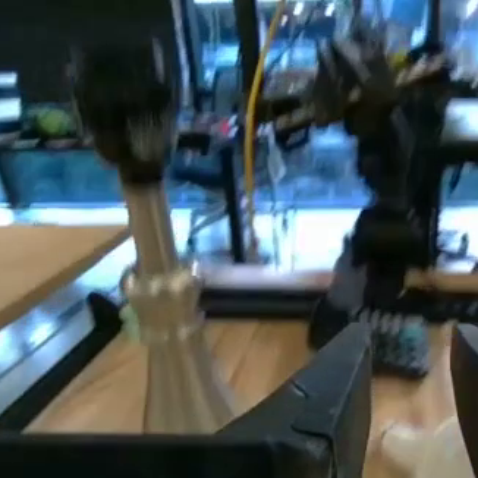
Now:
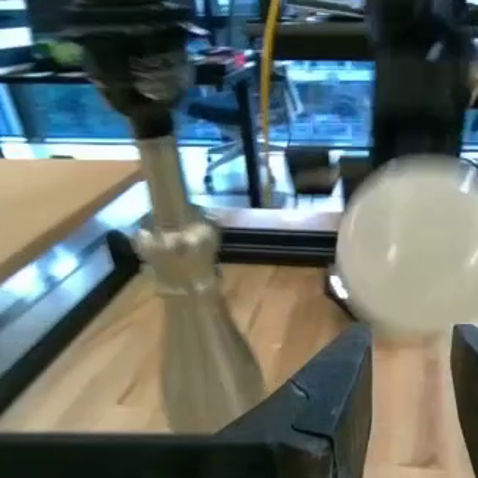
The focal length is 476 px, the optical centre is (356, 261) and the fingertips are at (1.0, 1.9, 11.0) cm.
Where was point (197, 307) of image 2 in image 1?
[181, 353]
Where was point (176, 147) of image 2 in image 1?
[165, 199]
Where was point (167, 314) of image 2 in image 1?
[151, 361]
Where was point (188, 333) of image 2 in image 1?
[171, 378]
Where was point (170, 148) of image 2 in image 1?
[159, 196]
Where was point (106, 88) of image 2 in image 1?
[98, 142]
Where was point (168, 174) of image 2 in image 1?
[156, 220]
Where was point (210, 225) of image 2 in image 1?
[193, 278]
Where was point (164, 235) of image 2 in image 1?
[149, 283]
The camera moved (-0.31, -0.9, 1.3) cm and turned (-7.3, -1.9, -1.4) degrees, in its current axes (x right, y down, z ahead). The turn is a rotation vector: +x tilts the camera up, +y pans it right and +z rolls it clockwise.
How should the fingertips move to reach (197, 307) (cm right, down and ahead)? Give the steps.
Match in image 1: (181, 353)
Lens distortion: small
Without the rotation = (181, 353) rotated by (7.3, 1.9, 1.4) degrees = (200, 287)
Disparity in y = 287 − 307 = -20 px
Pixels from centre = 287 − 261 = 26 px
Depth = (focal length × move down − pixels from centre × move ahead) ÷ disparity = (476 × (-0.9) − 26 × 1.3) ÷ (-20) = (-428.4 − 33.8) ÷ (-20) = -462.2 ÷ (-20) = 23.1 cm
Right of the camera = (x − centre x) × depth ÷ focal length = (197 − 356) × 23.1 ÷ 476 = -7.7 cm
Down from the camera = (y − centre y) × depth ÷ focal length = (307 − 261) × 23.1 ÷ 476 = 2.2 cm
Offset = (right, down, depth) − fingertips = (-7.7, 2.2, 23.1) − (1.0, 1.9, 11.0) = (-8.7, 0.3, 12.1) cm
Between the fingers? no
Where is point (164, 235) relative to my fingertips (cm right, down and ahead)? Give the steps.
Match in image 1: (149, 283)
Lens distortion: small
Without the rotation = (149, 283) rotated by (7.3, 1.9, 1.4) degrees = (167, 218)
Disparity in y = 218 − 235 = -17 px
Pixels from centre = 218 − 261 = -43 px
Depth = (focal length × move down − pixels from centre × move ahead) ÷ disparity = (476 × (-0.9) − (-43) × 1.3) ÷ (-17) = (-428.4 − (-55.9)) ÷ (-17) = -372.5 ÷ (-17) = 21.9 cm
Right of the camera = (x − centre x) × depth ÷ focal length = (164 − 356) × 21.9 ÷ 476 = -8.8 cm
Down from the camera = (y − centre y) × depth ÷ focal length = (235 − 261) × 21.9 ÷ 476 = -1.2 cm
Offset = (right, down, depth) − fingertips = (-8.8, -1.2, 21.9) − (1.0, 1.9, 11.0) = (-9.8, -3.1, 10.9) cm
Between the fingers? no
